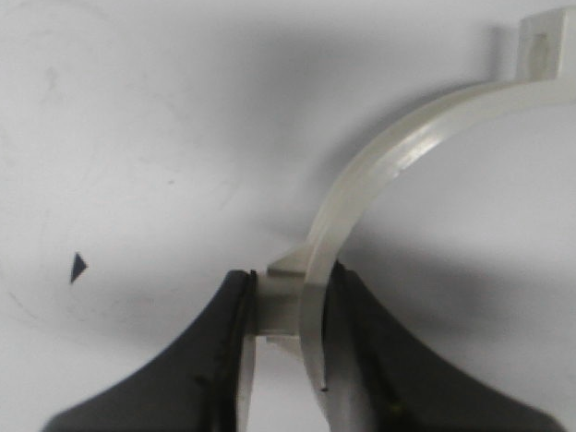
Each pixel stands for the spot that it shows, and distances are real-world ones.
point-to-point distance pixel (84, 141)–pixel (538, 17) - 12.8 centimetres
camera range to pixel (538, 17) - 11.1 centimetres
pixel (37, 322) depth (from camera) - 15.1 centimetres
Euclidean distance pixel (231, 149) to pixel (43, 192) - 5.9 centimetres
pixel (1, 133) observed depth - 13.5 centimetres
pixel (1, 133) → pixel (37, 322) length - 6.1 centimetres
